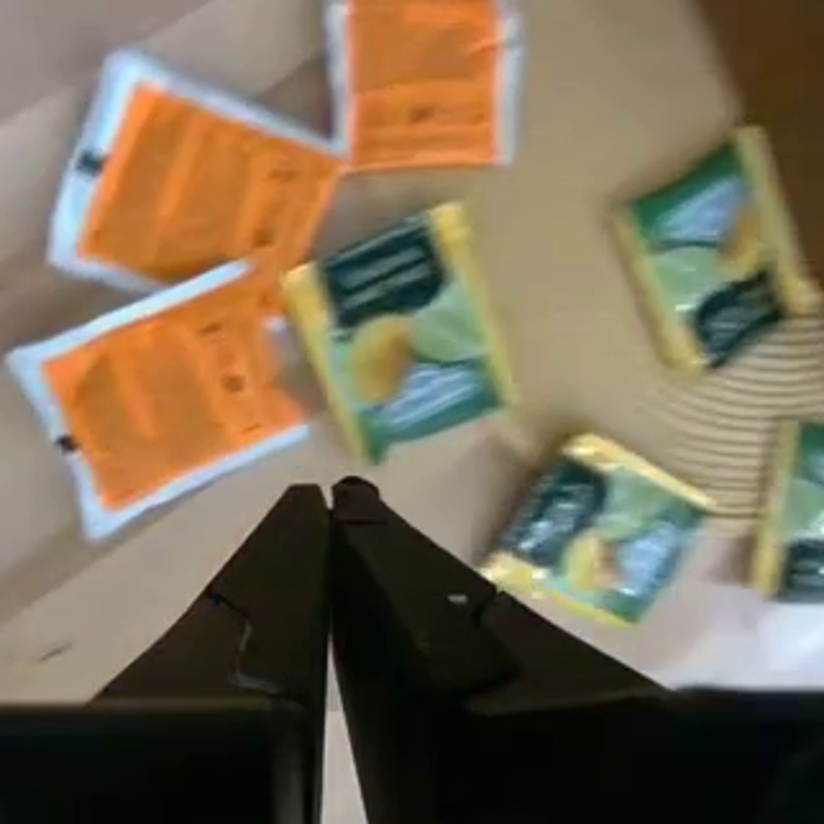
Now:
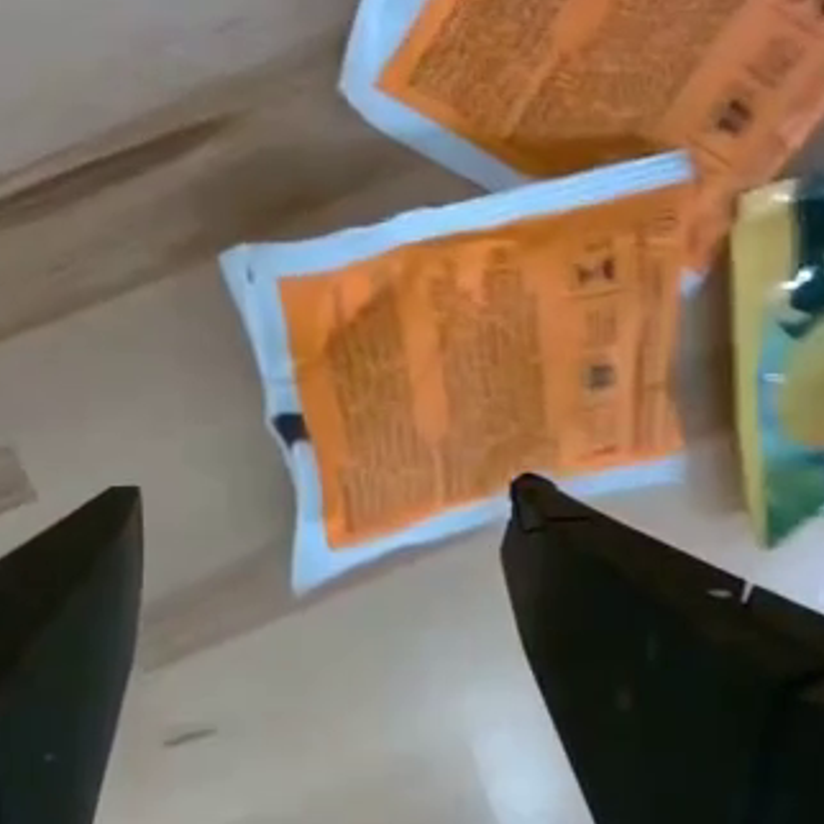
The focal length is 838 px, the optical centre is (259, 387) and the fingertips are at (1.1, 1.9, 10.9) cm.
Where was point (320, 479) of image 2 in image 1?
[91, 471]
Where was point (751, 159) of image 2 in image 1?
[283, 256]
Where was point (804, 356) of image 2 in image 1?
[351, 353]
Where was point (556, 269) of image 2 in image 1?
[192, 330]
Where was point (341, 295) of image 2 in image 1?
[78, 365]
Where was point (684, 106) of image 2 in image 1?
[238, 236]
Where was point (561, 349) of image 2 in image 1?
[208, 372]
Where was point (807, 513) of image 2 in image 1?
[389, 441]
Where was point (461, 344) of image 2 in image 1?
[151, 379]
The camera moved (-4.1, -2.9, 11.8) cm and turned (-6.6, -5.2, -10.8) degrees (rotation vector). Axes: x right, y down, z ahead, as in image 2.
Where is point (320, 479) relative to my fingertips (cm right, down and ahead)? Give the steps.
Same point in image 1: (91, 471)
Lens distortion: small
With the camera's turn undone = (91, 471) rotated by (6.6, 5.2, 10.8) degrees = (165, 349)
Shift in x = 165 − 320 = -155 px
Pixels from centre = 165 − 259 = -94 px
Depth = (focal length × move right − pixels from centre × move ahead) / shift = (838 × (-4.1) − (-94) × 11.8) / (-155) = (-3435.8 − (-1109.2)) / (-155) = -2326.6 / (-155) = 15.0 cm
Right of the camera = (x − centre x) × depth / focal length = (320 − 259) × 15.0 / 838 = 1.1 cm
Down from the camera = (y − centre y) × depth / focal length = (479 − 387) × 15.0 / 838 = 1.6 cm
From the fingertips = (right, down, depth) − fingertips = (1.1, 1.6, 15.0) − (1.1, 1.9, 10.9) = (0.0, -0.3, 4.1) cm
Is that point where the fingertips would close? no
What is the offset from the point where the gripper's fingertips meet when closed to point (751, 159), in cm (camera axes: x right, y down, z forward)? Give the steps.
Same point in image 1: (283, 256)
Lens distortion: small
With the camera's turn undone = (283, 256) rotated by (6.6, 5.2, 10.8) degrees = (395, 168)
Shift in x = 395 − 751 = -356 px
Pixels from centre = 395 − 259 = 136 px
Depth = (focal length × move right − pixels from centre × move ahead) / shift = (838 × (-4.1) − 136 × 11.8) / (-356) = (-3435.8 − 1604.8) / (-356) = -5040.6 / (-356) = 14.2 cm
Right of the camera = (x − centre x) × depth / focal length = (751 − 259) × 14.2 / 838 = 8.3 cm
Down from the camera = (y − centre y) × depth / focal length = (159 − 387) × 14.2 / 838 = -3.9 cm
From the fingertips = (right, down, depth) − fingertips = (8.3, -3.9, 14.2) − (1.1, 1.9, 10.9) = (7.2, -5.8, 3.3) cm
Is that point where the fingertips would close? no
